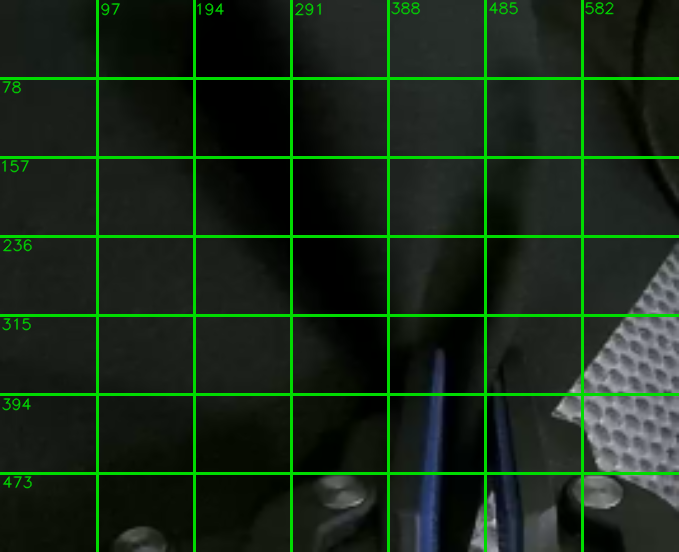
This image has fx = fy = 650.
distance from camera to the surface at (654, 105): 7.2 inches
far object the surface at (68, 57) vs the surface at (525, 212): the surface at (525, 212)
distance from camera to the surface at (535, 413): 3.8 inches
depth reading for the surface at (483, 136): 5.6 inches
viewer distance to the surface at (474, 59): 5.6 inches
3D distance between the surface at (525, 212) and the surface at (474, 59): 1.5 inches
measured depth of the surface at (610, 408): 6.0 inches
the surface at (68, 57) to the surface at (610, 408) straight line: 5.8 inches
